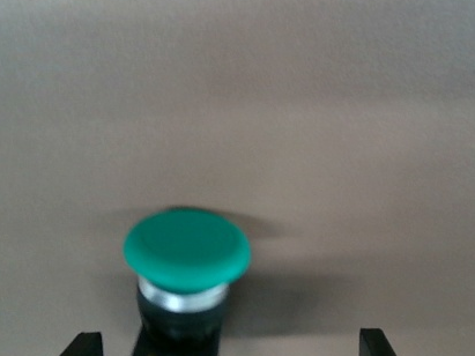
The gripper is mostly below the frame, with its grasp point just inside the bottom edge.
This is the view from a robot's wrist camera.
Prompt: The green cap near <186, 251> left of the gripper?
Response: yes

